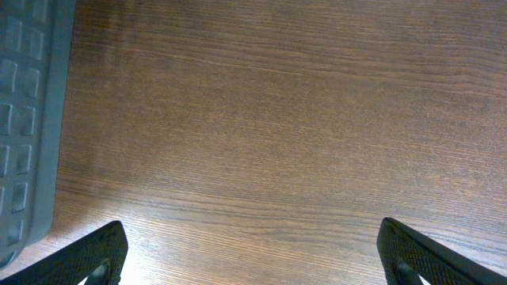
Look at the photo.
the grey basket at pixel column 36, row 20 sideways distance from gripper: Left: 0.206 meters.
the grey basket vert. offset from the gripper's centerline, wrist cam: Up: 0.070 meters.
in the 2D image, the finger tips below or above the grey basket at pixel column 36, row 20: Below.
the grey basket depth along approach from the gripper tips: 0.196 meters.
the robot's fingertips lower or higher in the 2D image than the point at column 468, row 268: Higher.
